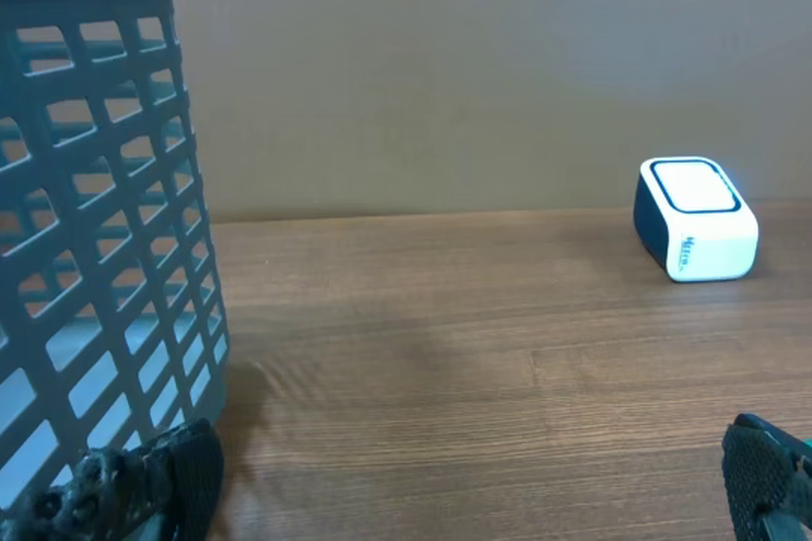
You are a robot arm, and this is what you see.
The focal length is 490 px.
How far is the small white box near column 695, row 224 in front of your fingers, counting only the direction they point? Reply in plain English. -> Ignoring sideways offset, the small white box is ahead of the fingertips along the gripper's axis by 35.1 cm.
Does the small white box appear on the left or right relative to the tool tip? Reply in plain English. -> For alignment with the small white box, the direction of travel is right.
